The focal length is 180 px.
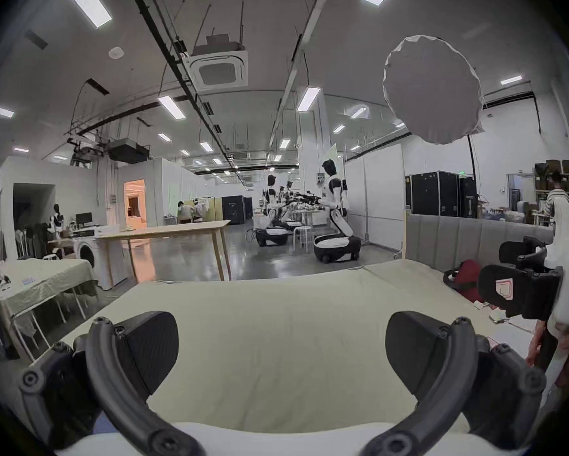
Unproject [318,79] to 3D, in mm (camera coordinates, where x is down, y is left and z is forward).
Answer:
(-4736, -1099, 4570)

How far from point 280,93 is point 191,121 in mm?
3793

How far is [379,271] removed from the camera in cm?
108.2

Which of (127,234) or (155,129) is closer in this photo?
(127,234)

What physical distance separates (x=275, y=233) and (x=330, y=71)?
16.661ft

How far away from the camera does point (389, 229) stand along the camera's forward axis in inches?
111.13

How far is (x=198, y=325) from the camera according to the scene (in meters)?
0.645

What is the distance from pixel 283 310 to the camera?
2.519 feet

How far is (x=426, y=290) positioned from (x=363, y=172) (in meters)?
3.098

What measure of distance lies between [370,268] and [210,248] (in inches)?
151.51

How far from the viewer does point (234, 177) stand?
7872 millimetres

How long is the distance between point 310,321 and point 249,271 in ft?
6.651

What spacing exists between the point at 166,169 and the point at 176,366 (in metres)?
7.396

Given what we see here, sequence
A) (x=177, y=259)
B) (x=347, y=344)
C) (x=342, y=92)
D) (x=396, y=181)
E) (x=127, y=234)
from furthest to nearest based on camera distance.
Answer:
(x=342, y=92) → (x=177, y=259) → (x=396, y=181) → (x=127, y=234) → (x=347, y=344)

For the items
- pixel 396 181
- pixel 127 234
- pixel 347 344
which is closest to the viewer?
pixel 347 344

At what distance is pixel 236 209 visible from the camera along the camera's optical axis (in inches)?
309.25

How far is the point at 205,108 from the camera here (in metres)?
5.814

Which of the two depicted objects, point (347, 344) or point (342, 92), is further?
point (342, 92)

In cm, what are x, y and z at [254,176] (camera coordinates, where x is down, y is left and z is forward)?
(-232.6, 133.9, 803.4)

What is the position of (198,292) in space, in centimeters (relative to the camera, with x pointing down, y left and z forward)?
(37.6, 49.2, 94.8)

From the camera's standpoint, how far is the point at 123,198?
5.441 meters

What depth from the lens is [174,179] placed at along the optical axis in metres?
6.526

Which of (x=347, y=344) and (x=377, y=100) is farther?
(x=377, y=100)
